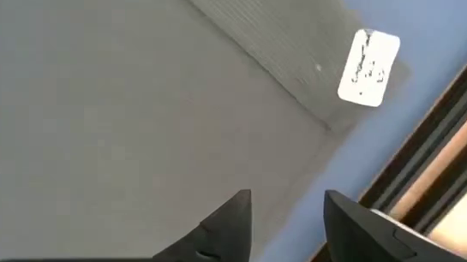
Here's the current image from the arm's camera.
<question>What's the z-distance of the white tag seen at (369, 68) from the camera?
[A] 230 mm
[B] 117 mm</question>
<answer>[A]</answer>
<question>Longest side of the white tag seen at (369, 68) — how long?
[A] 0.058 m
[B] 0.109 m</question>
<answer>[A]</answer>
